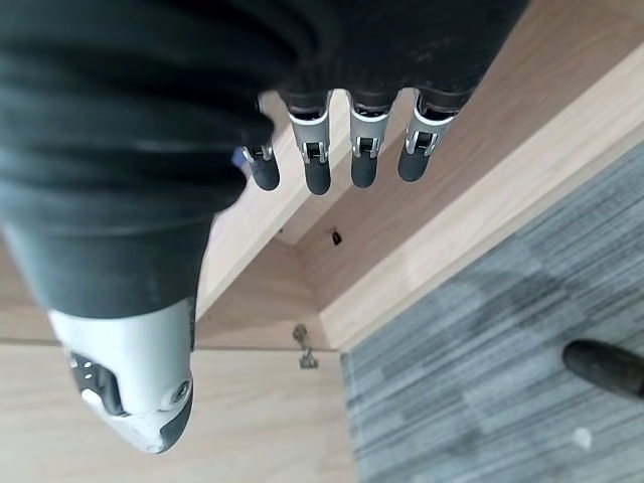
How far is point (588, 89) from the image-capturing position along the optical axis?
0.505 metres

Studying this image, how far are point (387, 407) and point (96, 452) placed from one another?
545 millimetres

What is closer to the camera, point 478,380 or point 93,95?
point 93,95

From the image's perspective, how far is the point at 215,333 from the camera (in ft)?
1.754

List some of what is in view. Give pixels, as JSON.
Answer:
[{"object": "door hinge", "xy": [308, 362]}]

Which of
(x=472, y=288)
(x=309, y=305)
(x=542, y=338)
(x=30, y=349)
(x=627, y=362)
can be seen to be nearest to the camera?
(x=30, y=349)

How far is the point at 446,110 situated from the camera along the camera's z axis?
0.117 metres

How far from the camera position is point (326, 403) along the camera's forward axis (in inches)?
26.12

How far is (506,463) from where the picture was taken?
0.534 metres

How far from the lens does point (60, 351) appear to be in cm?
37.8

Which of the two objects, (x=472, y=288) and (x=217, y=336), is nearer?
(x=217, y=336)

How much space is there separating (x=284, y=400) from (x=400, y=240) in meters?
0.400

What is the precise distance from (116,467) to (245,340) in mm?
248

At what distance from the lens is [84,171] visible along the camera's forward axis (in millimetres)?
41

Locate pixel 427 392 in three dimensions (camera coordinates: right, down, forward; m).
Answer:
(0.245, 0.277, 0.645)

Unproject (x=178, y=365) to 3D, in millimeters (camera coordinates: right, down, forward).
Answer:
(-26, 22, 64)

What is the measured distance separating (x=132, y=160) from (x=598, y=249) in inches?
27.11

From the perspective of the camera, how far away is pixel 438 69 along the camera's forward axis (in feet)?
0.249
